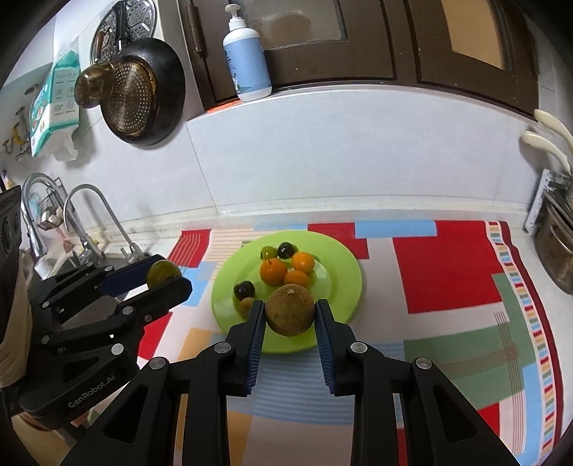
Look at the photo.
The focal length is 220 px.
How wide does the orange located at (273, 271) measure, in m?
0.037 m

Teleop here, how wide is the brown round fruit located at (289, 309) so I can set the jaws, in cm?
2.6 cm

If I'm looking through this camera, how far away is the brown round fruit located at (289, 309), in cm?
10.7 cm

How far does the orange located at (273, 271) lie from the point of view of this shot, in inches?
12.1 in

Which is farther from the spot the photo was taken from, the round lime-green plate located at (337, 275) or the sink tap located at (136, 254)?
the sink tap

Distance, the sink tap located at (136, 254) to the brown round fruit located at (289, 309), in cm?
49.6 cm

